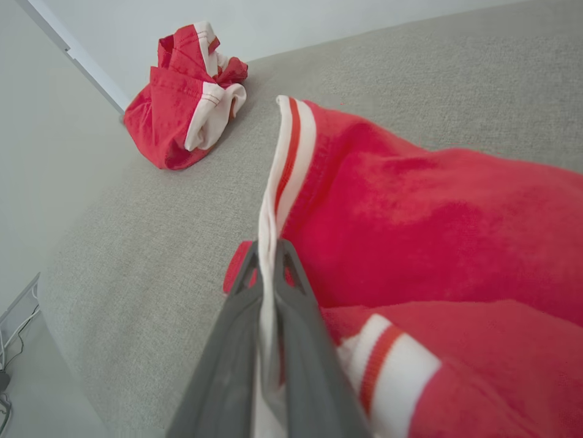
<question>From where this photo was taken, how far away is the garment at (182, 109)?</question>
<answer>29.2 cm</answer>
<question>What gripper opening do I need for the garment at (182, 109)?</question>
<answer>9.0 cm</answer>
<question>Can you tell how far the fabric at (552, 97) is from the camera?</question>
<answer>15.7 cm</answer>
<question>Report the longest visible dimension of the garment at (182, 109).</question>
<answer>14.4 cm</answer>
